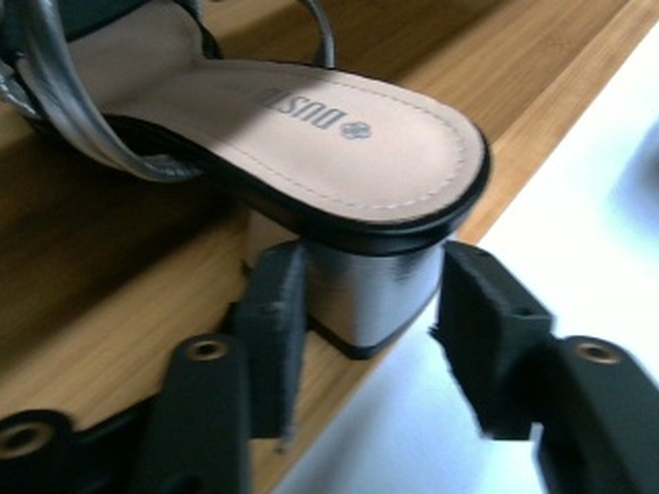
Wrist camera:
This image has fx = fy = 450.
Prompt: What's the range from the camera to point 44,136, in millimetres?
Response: 180

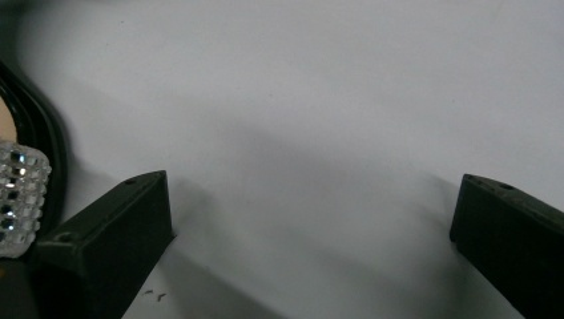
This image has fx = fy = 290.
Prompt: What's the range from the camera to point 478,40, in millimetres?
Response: 143

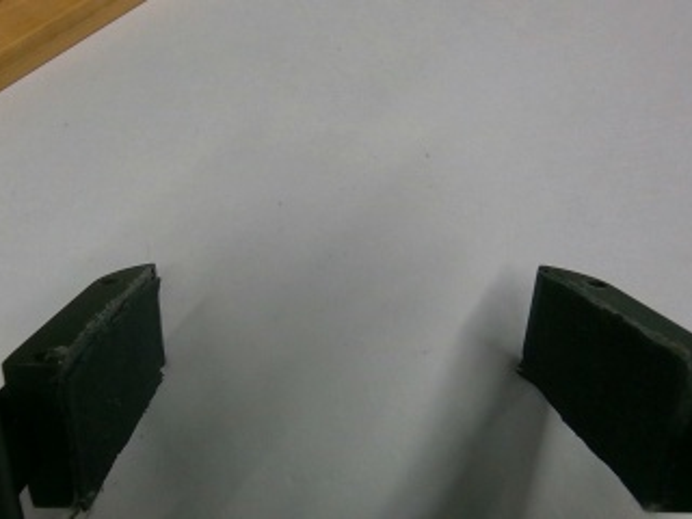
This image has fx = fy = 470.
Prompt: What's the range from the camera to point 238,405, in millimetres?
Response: 101

